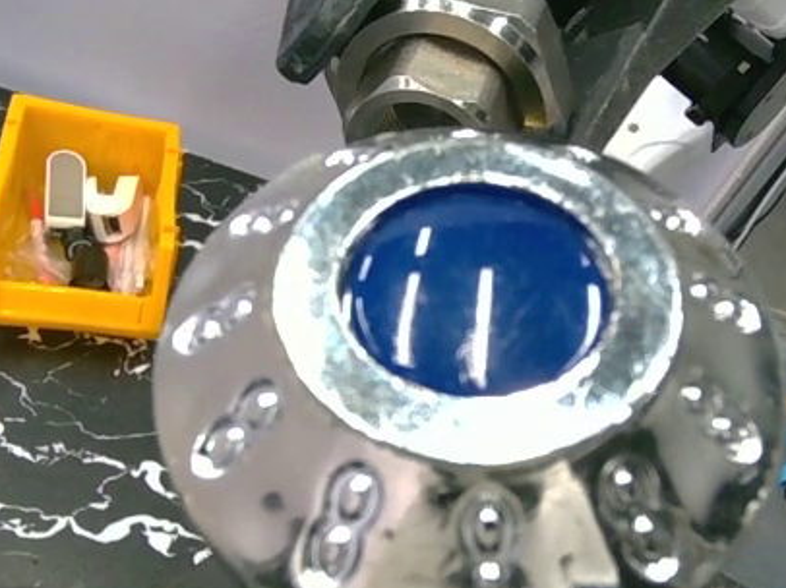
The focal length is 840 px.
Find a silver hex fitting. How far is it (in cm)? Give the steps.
Pixel: (453, 62)
Edge pixels: (344, 51), (562, 40)
Apparent size = √((562 - 344)² + (51 - 40)²) = 218 px
True size ≈ 3.6 cm
Depth = focal length × true size / apparent size = 840 × 3.6 / 218 = 13.9 cm
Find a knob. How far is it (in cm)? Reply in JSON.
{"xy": [488, 484], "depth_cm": 5.4}
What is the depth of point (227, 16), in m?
0.703
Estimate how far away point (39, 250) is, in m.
0.609
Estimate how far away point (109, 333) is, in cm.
57.5
